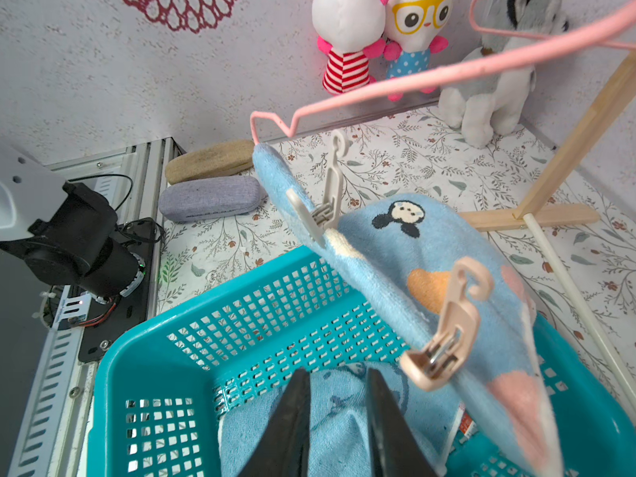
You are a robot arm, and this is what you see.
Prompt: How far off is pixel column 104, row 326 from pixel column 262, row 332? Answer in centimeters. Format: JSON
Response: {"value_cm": 21.5}

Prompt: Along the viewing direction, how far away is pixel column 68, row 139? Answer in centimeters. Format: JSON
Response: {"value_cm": 55.8}

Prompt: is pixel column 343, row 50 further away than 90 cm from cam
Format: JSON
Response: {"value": false}

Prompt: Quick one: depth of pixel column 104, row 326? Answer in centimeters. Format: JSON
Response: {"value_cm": 36.6}

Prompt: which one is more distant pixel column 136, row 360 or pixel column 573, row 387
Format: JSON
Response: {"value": "pixel column 136, row 360"}

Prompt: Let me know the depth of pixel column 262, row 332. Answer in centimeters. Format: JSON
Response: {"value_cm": 32.0}

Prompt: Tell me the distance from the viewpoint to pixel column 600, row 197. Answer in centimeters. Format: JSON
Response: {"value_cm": 40.3}

